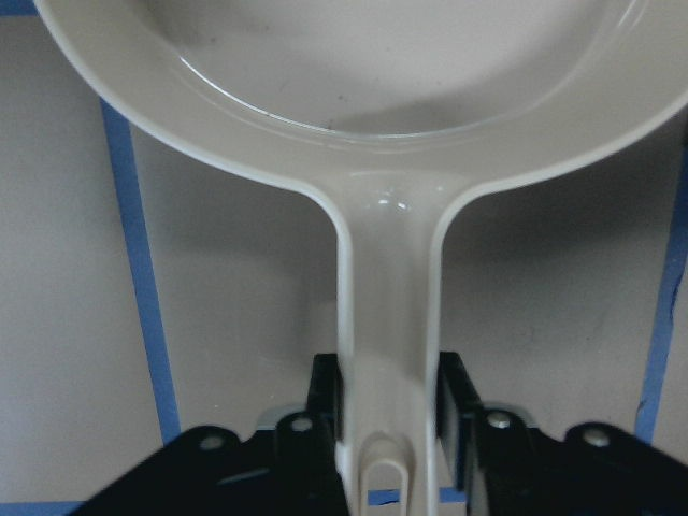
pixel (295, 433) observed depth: 11 cm.
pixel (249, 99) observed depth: 19 cm.
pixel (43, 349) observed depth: 23 cm.
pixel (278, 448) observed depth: 10 cm.
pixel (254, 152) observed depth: 16 cm.
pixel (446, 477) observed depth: 26 cm.
